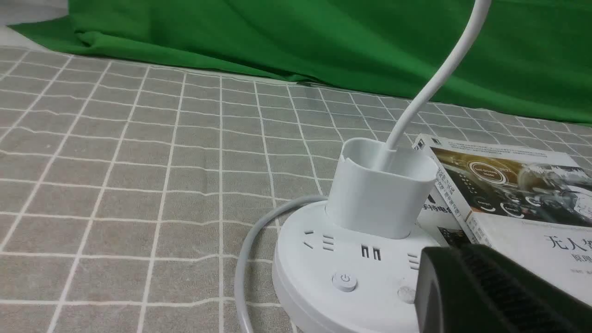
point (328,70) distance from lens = 25.6 inches
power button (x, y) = (344,281)
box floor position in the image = no box floor in this image
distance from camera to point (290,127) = 20.2 inches
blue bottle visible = nope
